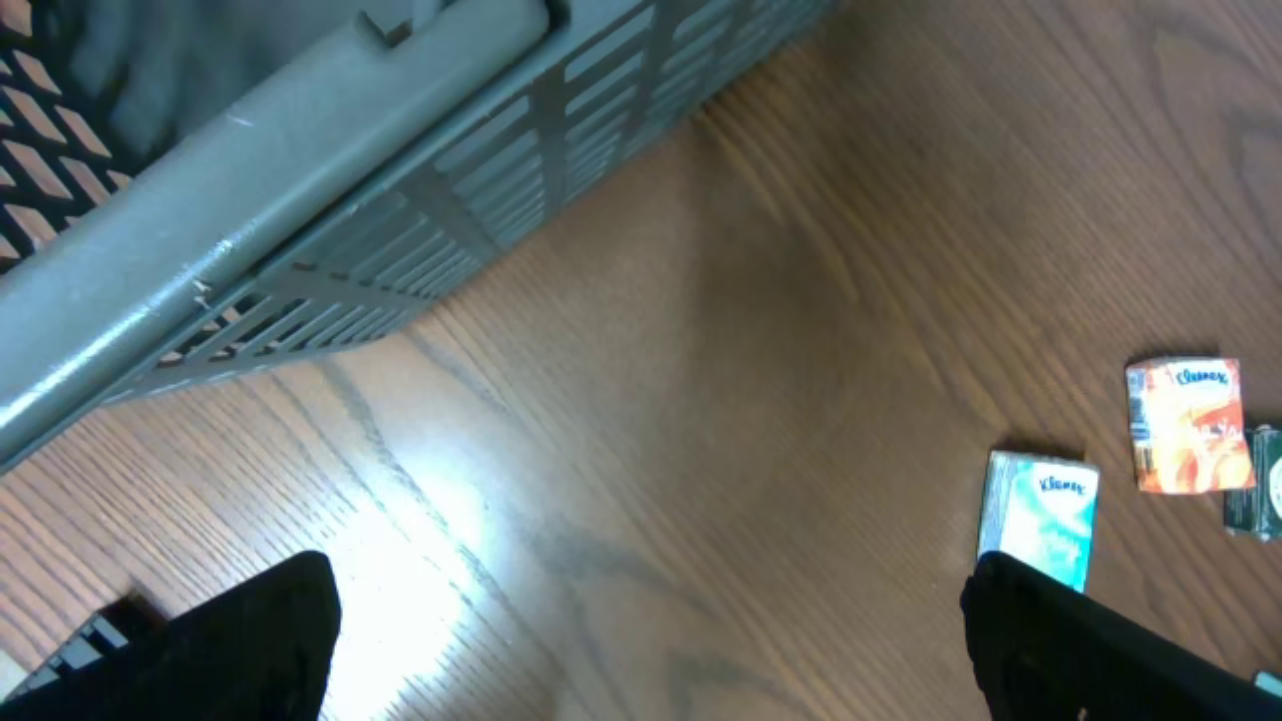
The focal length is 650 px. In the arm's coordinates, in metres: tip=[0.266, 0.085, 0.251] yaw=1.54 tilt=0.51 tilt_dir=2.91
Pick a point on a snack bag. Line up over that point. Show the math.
Snack bag: pixel (1186, 389)
Spot straight below the gripper: (589, 444)
Offset right in the image ~ 0.326 m
Offset up in the image ~ 0.034 m
Image right, in the arm's axes = (cos(yaw), sin(yaw)) = (cos(1.54), sin(1.54)) = (0.031, 1.000)
Image up, in the arm's axes = (-sin(yaw), cos(yaw)) = (-1.000, 0.031)
Move = offset right * image right + offset up * image up = 0.326 * (0.031, 1.000) + 0.034 * (-1.000, 0.031) = (-0.024, 0.327) m
Goal = tip + move = (0.266, 0.085) + (-0.024, 0.327) = (0.242, 0.412) m
Length of the move = sqrt((-0.024)**2 + 0.327**2) = 0.328 m
Lined up already (within 0.02 m)? 0.328 >= 0.02, so no
